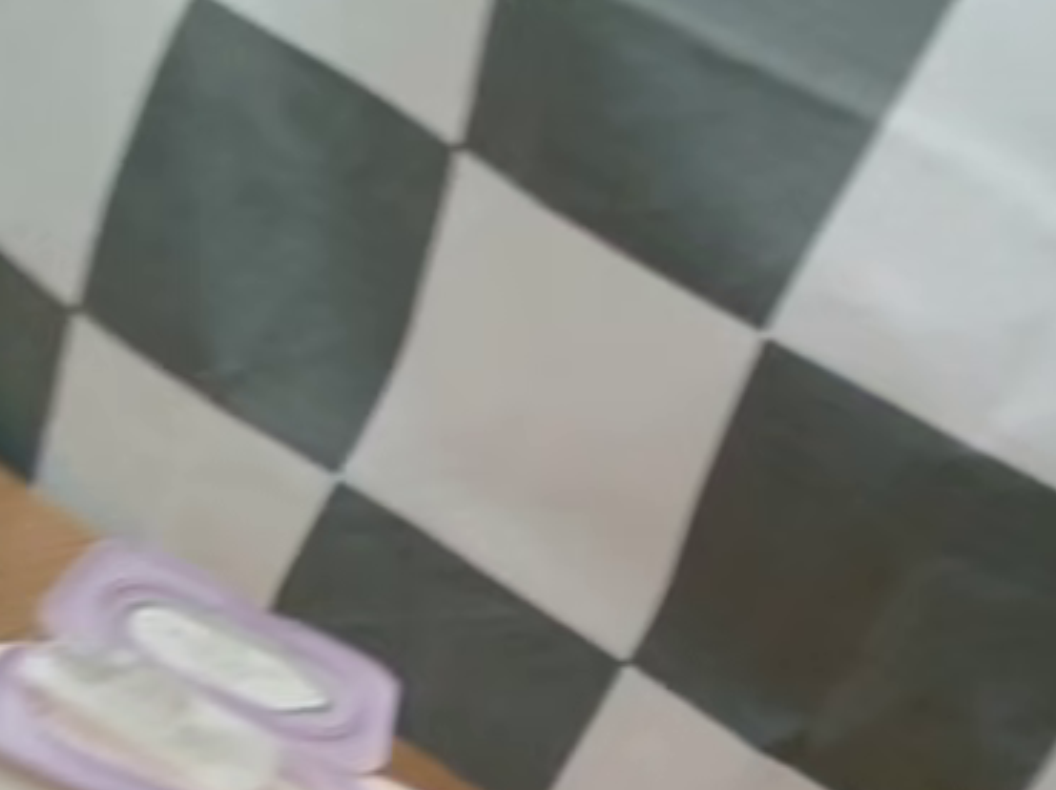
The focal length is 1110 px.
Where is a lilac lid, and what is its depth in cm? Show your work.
Location: (273, 668)
Endpoints: (67, 575), (393, 729)
Size in pixels = sqrt((393 - 67)**2 + (729 - 575)**2) = 361 px
Actual size ~ 11.0 cm
Depth = focal length * actual size / size in pixels = 1110 * 11.0 / 361 = 33.8 cm
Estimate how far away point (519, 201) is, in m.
0.43
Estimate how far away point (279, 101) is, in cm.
47.6
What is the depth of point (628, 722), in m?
0.46
